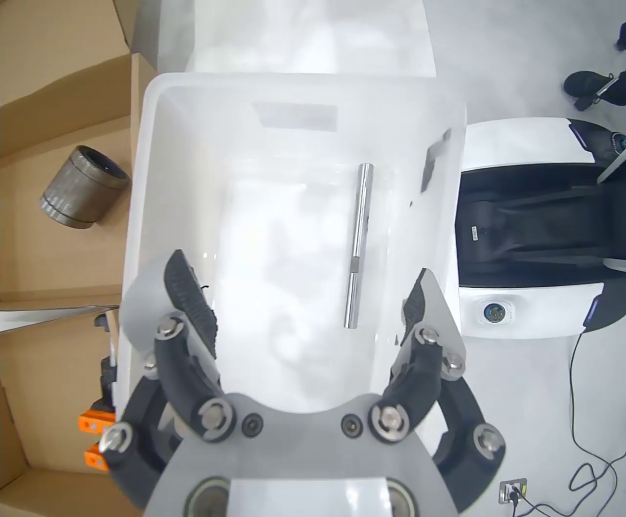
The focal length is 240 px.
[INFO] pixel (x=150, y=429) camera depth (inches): 2.8
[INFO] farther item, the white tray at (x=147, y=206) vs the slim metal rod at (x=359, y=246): slim metal rod
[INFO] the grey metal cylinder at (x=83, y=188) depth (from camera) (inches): 8.4
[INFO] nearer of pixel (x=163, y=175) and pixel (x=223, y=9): pixel (x=163, y=175)
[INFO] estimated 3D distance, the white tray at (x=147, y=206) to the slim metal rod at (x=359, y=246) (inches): 6.9
